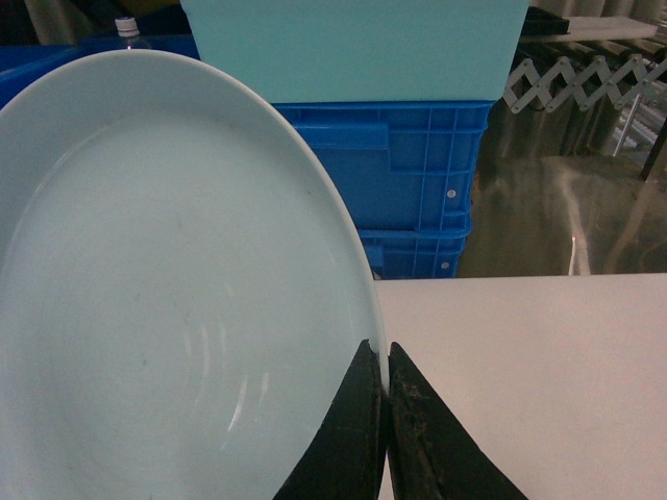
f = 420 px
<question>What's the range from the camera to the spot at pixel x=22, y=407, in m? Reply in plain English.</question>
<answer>0.143m from the camera.</answer>
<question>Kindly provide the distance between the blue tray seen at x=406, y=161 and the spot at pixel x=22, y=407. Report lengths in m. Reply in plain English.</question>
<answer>Looks like 0.403m.</answer>
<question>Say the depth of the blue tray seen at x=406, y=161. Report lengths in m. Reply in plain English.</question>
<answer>0.464m from the camera.</answer>
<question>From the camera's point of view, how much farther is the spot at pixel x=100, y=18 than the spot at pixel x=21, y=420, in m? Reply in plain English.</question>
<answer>Close to 1.014m.</answer>
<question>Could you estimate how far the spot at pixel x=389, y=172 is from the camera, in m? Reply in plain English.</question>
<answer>Maybe 0.469m.</answer>
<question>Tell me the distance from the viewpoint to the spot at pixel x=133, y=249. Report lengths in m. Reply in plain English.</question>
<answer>0.135m from the camera.</answer>
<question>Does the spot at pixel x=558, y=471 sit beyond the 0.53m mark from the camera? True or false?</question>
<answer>False.</answer>
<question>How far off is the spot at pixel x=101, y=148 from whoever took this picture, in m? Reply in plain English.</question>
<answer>That's 0.137m.</answer>
